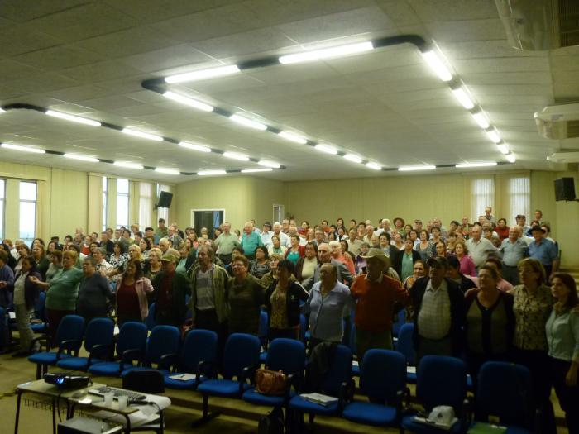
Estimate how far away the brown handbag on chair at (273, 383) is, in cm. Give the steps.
Edges: (254, 383), (288, 383)
Actual size: about 26.9 cm
Apparent size = 288 - 254 = 34 px
Focal length: about 490 px
Depth = focal length * actual size / apparent size = 490 * 26.9 / 34 = 387.7 cm
